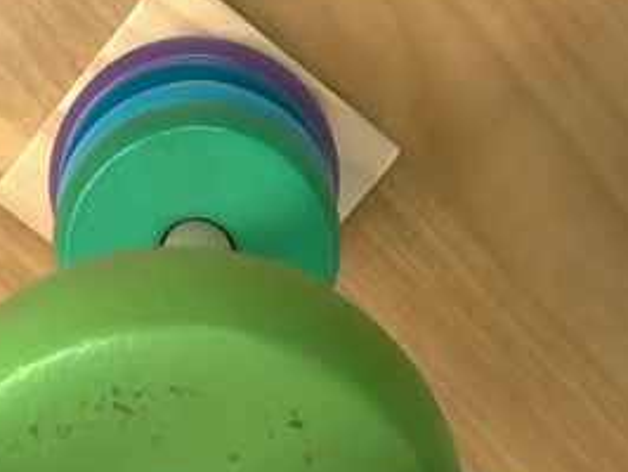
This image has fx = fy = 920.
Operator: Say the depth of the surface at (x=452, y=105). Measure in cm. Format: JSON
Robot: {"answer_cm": 28.3}
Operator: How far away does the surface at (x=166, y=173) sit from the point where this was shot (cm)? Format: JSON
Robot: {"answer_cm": 17.6}
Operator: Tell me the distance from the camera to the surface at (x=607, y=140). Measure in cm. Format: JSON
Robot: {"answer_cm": 29.3}
